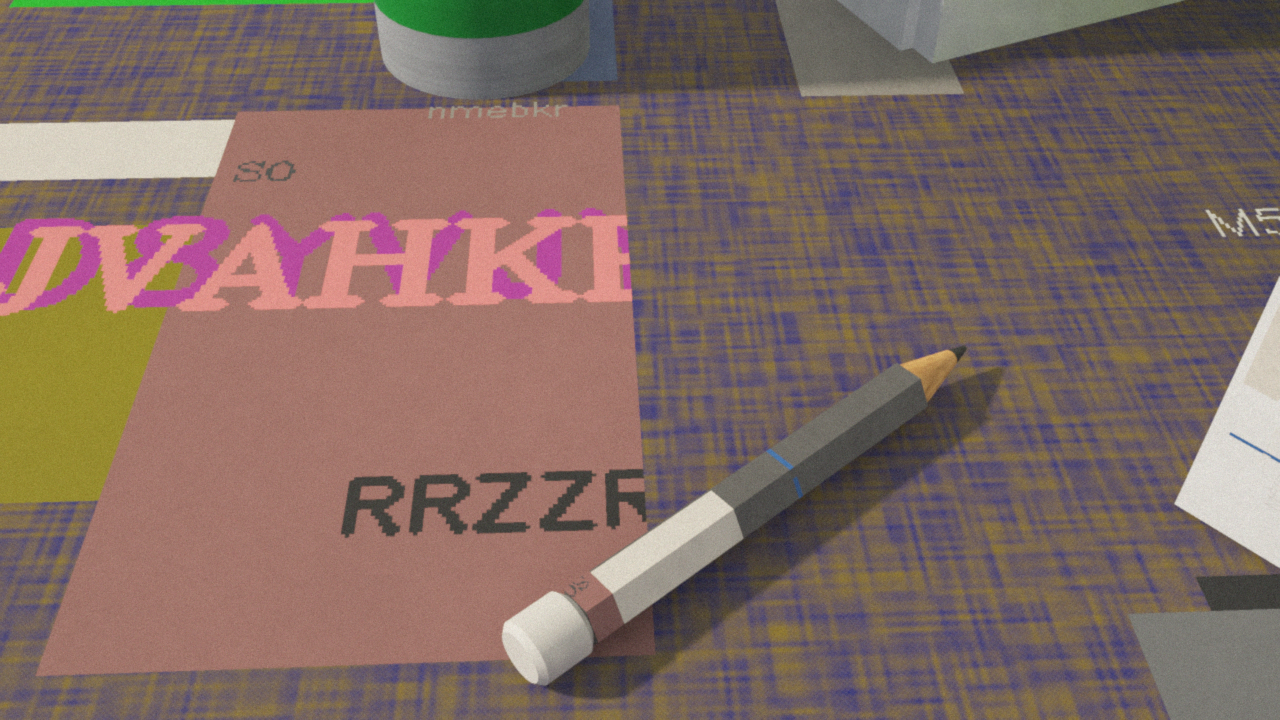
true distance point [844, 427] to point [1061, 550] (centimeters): 3.7
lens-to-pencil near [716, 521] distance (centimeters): 17.6
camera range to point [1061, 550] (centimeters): 18.4
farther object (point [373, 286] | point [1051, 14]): point [1051, 14]
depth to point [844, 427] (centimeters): 19.0
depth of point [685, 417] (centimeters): 20.4
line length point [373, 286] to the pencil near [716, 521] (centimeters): 8.7
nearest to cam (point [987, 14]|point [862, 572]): point [862, 572]
